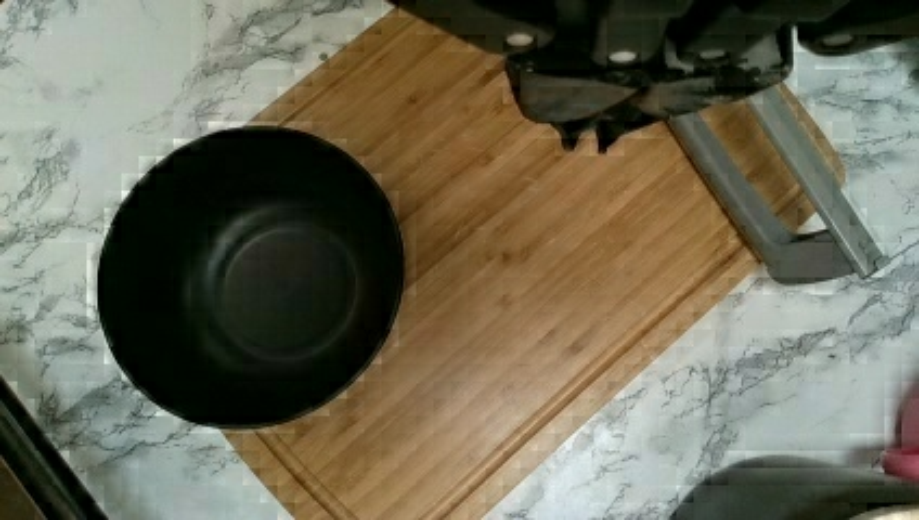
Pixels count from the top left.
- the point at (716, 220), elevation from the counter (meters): 0.019
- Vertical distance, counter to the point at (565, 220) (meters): 0.019
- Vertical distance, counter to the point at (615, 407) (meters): 0.000
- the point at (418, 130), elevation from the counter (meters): 0.017
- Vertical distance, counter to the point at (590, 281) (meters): 0.019
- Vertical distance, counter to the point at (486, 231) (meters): 0.018
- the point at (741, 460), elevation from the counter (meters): 0.000
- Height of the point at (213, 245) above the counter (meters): 0.029
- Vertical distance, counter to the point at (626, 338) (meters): 0.018
